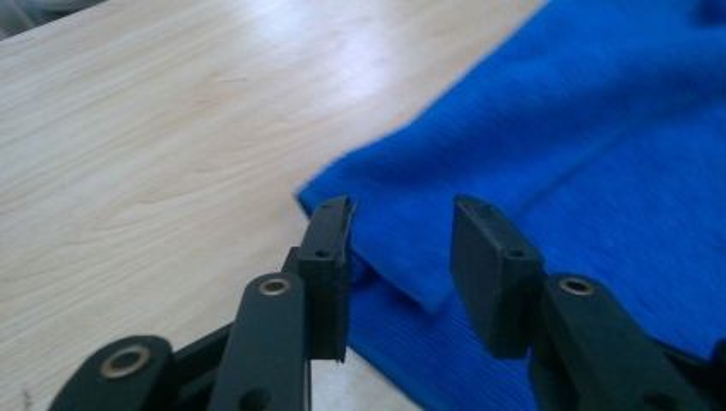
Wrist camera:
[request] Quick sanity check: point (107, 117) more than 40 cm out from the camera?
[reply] nope
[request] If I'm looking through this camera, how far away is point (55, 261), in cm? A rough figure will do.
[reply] 17 cm
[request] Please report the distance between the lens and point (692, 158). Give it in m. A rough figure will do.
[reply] 0.17 m
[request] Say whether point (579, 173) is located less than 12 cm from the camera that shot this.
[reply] nope
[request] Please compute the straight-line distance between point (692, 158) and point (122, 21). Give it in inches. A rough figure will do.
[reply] 15 in
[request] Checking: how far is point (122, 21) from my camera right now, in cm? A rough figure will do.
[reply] 29 cm
